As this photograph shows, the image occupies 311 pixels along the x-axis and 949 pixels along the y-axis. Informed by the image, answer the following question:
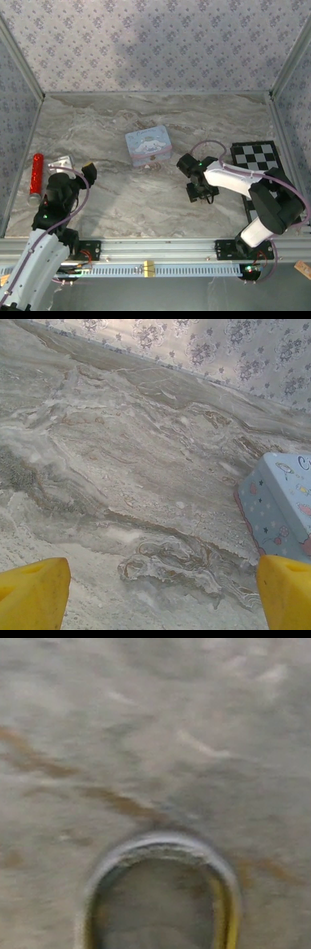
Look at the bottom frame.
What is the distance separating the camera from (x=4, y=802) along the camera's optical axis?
80 millimetres

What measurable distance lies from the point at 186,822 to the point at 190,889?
0.039ft

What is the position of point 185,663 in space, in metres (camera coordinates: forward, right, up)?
(0.077, 0.004, 0.018)

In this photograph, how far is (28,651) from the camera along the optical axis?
2.94 inches

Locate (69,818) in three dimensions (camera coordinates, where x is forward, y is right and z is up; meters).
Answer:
(0.081, -0.013, -0.004)

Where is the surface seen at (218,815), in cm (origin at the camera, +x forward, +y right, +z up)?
(8.3, 1.0, -0.4)

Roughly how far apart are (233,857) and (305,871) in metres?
0.013

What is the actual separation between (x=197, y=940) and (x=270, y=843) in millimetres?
21

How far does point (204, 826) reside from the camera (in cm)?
8.3

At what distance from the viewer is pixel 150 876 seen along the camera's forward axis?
3.33 inches

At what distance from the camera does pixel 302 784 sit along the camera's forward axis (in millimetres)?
83

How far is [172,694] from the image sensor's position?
0.255 ft

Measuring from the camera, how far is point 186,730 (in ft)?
0.260

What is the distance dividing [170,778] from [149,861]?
0.014 meters

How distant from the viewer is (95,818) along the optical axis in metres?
0.081

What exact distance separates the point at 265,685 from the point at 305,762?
1.4 cm

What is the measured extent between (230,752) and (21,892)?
0.040 m

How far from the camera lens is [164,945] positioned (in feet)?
0.289
